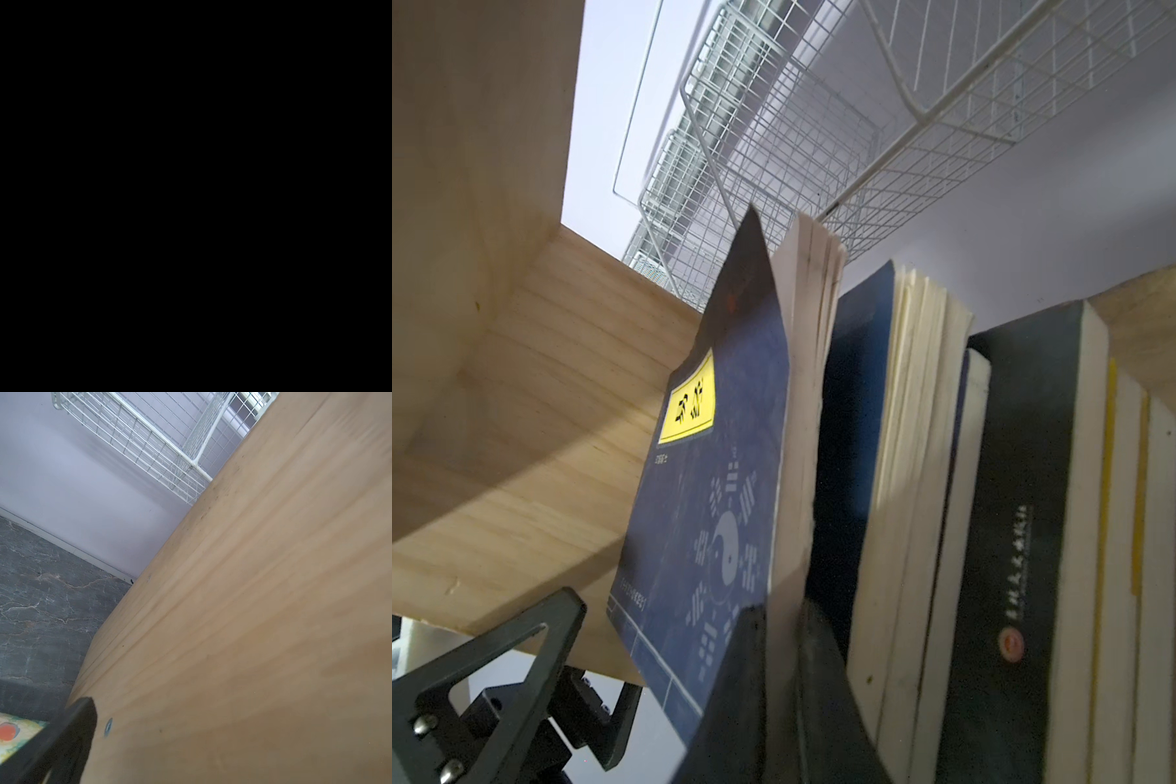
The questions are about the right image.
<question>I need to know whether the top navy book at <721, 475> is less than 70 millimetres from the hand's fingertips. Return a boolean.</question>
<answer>true</answer>
